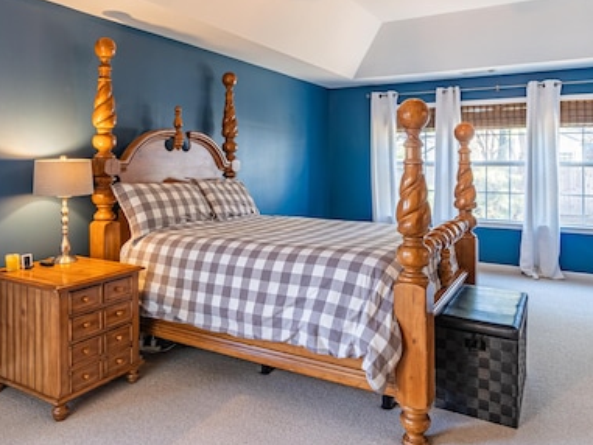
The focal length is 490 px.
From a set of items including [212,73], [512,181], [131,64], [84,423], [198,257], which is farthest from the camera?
[512,181]

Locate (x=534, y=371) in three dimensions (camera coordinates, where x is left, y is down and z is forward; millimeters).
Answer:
(-1453, 905, 3160)

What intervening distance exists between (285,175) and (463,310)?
3.40m

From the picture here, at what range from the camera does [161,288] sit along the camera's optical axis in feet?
9.60

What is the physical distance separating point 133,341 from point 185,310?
1.17 ft

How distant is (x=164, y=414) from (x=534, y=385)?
2.09m

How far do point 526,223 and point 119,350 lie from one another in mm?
4585

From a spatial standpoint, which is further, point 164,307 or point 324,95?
point 324,95

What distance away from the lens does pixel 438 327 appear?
104 inches

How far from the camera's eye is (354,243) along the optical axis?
2834 millimetres

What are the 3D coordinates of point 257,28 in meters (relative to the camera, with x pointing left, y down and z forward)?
(0.33, -1.63, 4.01)

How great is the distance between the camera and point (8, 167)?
281 centimetres

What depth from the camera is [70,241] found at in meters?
3.22

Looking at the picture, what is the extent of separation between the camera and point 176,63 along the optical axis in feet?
13.3

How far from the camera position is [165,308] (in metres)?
2.92

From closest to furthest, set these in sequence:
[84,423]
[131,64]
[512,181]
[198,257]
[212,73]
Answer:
[84,423] → [198,257] → [131,64] → [212,73] → [512,181]

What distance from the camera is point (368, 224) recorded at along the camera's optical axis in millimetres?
3835

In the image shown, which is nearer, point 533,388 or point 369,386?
point 369,386

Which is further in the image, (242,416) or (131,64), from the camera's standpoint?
(131,64)

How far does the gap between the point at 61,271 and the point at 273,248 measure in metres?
1.19

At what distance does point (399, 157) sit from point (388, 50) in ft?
4.99

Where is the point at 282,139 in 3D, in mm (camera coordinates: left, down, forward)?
(174, -989, 5705)

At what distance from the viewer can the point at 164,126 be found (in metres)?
3.96
